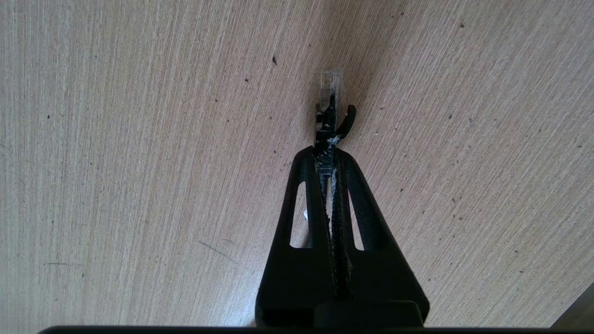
Operator: Could you check if pixel (227, 23) is closer to the camera than 30cm? True or false?
Robot: true
Operator: Estimate how far from the lens the pale wooden table @ (139, 162) is. Measure in cm.
Robot: 14.6cm
Operator: Say the depth of pixel (117, 32). Measure in cm.
Robot: 12.3cm
